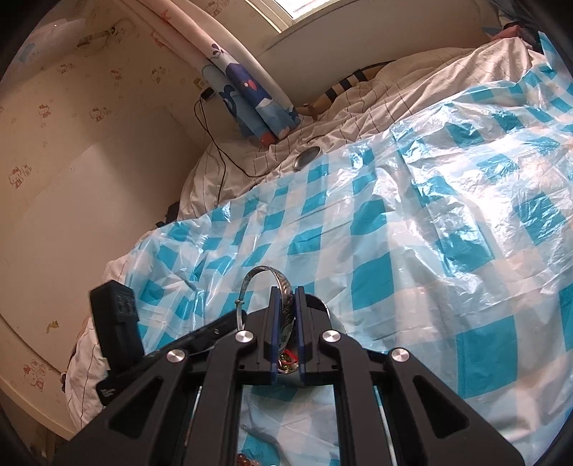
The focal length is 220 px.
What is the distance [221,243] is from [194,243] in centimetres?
8.0

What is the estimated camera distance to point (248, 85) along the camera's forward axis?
0.67 meters

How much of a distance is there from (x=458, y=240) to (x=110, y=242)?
1.00 m

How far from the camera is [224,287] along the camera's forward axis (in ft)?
1.29

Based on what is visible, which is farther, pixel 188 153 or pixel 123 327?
pixel 188 153

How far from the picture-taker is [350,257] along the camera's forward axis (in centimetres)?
27.9

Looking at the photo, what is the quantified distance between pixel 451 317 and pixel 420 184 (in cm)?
19.7

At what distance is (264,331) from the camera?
0.08m

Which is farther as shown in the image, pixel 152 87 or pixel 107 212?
pixel 152 87

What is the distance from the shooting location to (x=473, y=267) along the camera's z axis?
14.7 centimetres

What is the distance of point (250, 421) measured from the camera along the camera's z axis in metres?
0.19

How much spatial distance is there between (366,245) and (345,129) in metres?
0.45

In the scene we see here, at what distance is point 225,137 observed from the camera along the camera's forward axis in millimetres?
856

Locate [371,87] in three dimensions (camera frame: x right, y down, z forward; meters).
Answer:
(0.299, -0.545, 0.604)

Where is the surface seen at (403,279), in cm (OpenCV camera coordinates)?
(11.6, 3.9, 19.7)

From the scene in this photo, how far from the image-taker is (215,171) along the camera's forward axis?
78.2 centimetres

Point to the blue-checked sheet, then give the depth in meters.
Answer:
(412, 222), 0.239 meters

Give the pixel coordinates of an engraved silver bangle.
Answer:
(285, 298)

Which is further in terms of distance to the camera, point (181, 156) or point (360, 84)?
point (181, 156)
